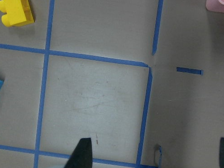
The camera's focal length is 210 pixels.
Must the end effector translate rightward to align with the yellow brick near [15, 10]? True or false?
false
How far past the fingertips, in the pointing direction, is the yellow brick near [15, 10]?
0.297 m
